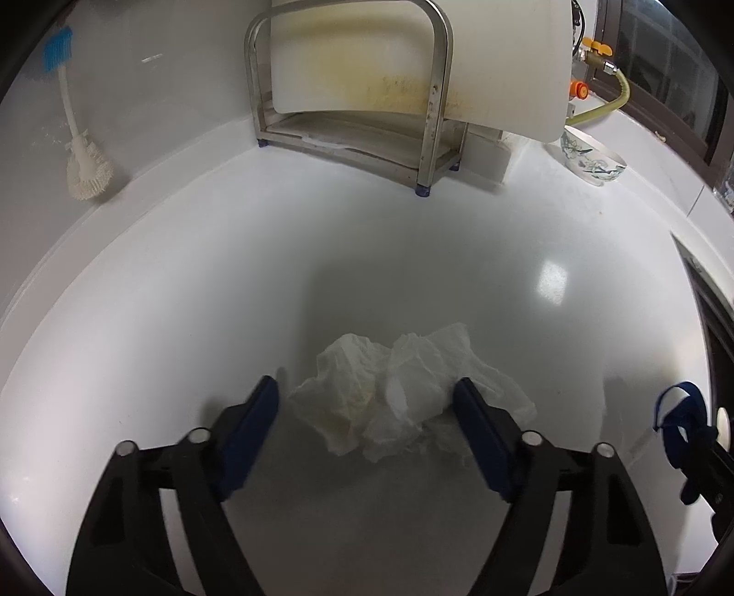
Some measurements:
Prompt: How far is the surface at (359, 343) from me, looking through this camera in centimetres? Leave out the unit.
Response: 11.2

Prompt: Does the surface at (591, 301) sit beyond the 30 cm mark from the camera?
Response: no

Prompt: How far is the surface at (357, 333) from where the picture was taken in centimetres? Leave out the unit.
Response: 13.9

